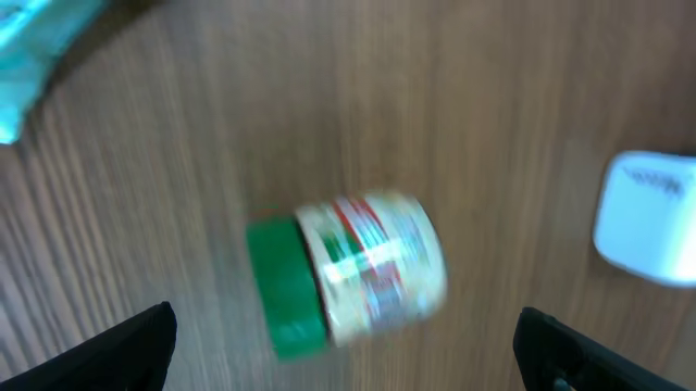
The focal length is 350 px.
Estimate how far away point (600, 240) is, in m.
0.286
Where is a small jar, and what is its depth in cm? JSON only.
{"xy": [353, 279], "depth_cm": 15.1}
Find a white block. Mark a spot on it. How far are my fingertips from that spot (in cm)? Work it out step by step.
Where the fingertips would meet: pixel (344, 323), depth ≈ 9.5 cm
White block: pixel (647, 235), depth ≈ 25.1 cm
Ahead = object depth − fingertip depth = 25.1 − 9.5 = 15.6 cm
Right of the fingertips ≈ 21.8 cm
Down from the fingertips ≈ -0.5 cm
Distance = √(ahead² + right² + down²) = √(15.6² + 21.8² + (-0.5)²) = 26.8 cm
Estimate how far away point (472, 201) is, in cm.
23.9
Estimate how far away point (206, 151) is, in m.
0.174
